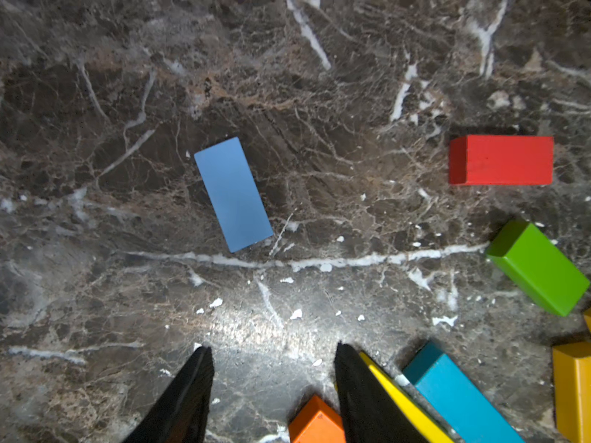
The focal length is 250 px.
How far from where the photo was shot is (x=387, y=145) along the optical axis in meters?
0.175

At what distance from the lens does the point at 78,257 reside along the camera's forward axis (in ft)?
0.479

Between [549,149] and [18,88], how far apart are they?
33.9 centimetres

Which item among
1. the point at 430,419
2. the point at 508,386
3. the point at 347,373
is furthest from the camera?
the point at 508,386

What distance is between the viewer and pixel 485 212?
0.189 meters

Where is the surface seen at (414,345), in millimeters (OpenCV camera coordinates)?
(82, 82, 186)

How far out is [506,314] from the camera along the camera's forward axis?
0.196m

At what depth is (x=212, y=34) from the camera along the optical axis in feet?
0.502

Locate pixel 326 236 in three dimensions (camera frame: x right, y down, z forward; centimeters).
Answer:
(2.0, 0.9, 17.2)

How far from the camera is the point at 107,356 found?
5.98 inches

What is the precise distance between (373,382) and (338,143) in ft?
0.435

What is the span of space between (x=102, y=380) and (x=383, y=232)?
0.681 ft

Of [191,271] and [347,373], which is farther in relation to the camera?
[191,271]

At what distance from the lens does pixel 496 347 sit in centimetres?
19.7

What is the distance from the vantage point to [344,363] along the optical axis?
0.087 metres

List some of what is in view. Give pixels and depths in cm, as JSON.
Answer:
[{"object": "flat light-blue block", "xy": [232, 194], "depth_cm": 14.7}]

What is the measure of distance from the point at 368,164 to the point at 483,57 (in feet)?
0.350

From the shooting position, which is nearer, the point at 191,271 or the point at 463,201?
the point at 191,271
